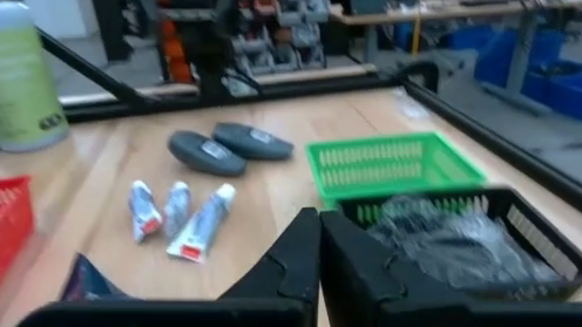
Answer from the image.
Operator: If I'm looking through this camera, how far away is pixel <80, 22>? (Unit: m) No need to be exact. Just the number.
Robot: 3.90
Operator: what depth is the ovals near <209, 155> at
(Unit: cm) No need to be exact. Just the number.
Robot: 48
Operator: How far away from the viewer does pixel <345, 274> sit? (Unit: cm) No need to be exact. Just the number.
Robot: 7
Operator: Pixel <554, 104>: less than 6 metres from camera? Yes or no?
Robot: Yes.
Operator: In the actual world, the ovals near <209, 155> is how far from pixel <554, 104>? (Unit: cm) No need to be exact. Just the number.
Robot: 320
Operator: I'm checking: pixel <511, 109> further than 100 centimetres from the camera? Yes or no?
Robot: Yes.
